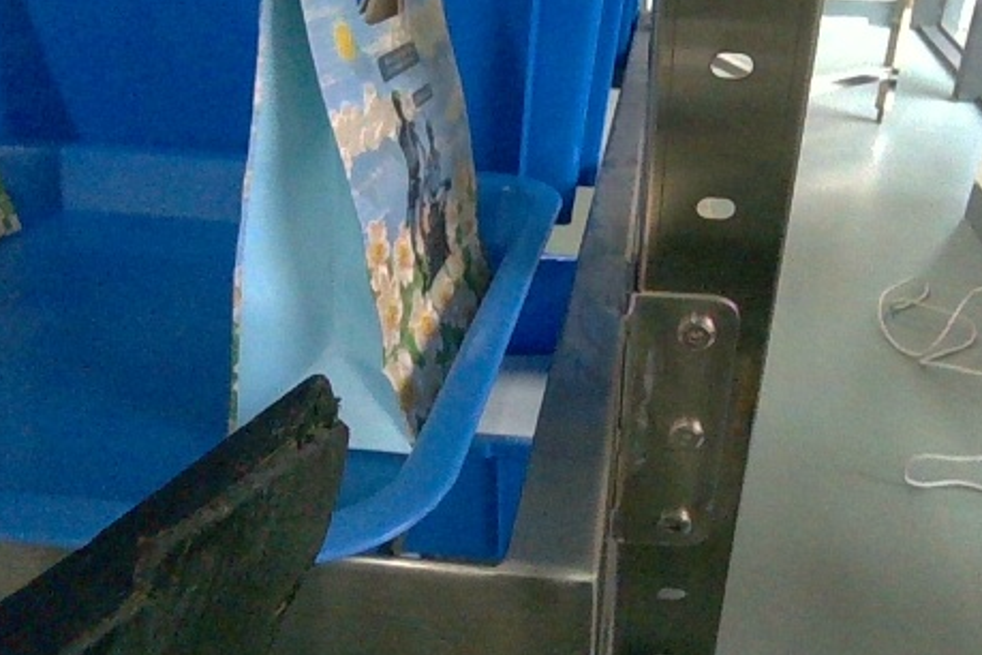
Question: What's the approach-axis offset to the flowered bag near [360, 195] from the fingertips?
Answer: 12.0 cm

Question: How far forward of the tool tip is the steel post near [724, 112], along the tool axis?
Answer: 16.8 cm

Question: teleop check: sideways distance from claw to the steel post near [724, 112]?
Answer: Right 1.9 cm

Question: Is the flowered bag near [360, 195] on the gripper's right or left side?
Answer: Left

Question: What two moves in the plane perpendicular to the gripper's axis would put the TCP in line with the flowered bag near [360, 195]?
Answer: Left 8.0 cm / down 4.0 cm

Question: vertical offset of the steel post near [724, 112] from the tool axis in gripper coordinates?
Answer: Down 3.6 cm

